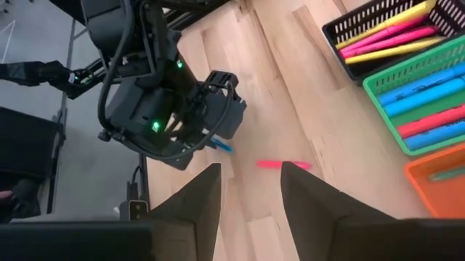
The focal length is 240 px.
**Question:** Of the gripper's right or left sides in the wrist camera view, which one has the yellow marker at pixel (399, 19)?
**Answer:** right

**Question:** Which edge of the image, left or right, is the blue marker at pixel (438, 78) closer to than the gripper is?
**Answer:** right

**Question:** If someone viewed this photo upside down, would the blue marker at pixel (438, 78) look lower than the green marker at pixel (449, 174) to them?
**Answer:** yes

